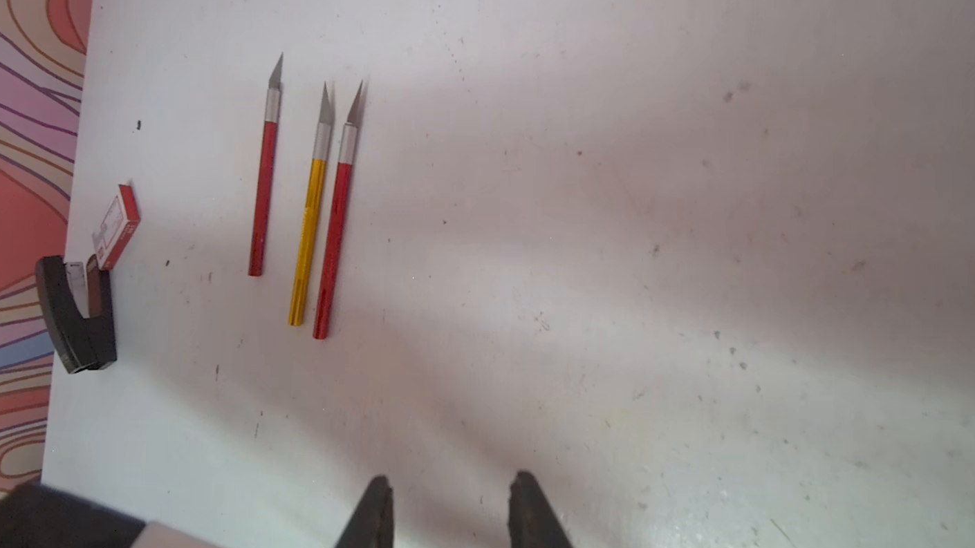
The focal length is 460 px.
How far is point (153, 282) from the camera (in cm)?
39.0
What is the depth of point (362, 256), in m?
0.259
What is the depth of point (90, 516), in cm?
8.9
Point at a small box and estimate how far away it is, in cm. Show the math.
Location: (120, 223)
Edges: (98, 262), (134, 194)
Apparent size = √((134 − 98)² + (262 − 194)²) = 77 px
Actual size ≈ 7.2 cm
Depth = focal length × actual size ÷ apparent size = 460 × 7.2 ÷ 77 = 43.0 cm
